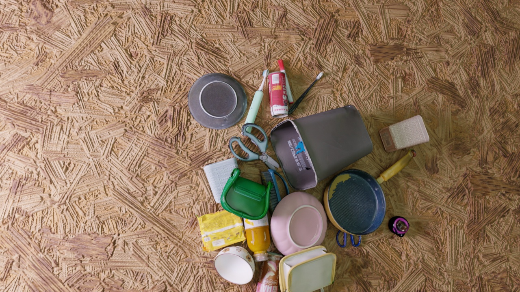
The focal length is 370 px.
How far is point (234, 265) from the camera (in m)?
0.992
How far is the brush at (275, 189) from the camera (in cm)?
108.9
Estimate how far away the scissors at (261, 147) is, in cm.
110.4
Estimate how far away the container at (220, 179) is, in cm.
105.3
